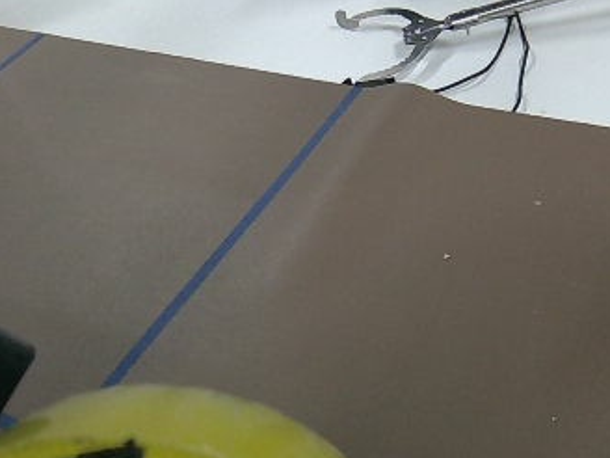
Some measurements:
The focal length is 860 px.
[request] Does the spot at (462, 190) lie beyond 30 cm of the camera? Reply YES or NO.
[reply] YES
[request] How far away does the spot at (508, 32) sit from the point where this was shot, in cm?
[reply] 96.9 cm
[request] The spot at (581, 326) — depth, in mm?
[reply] 522 mm
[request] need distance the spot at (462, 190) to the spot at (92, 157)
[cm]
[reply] 33.3 cm
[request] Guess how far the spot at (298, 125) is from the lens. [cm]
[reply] 73.7 cm
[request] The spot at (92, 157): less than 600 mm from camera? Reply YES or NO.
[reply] NO
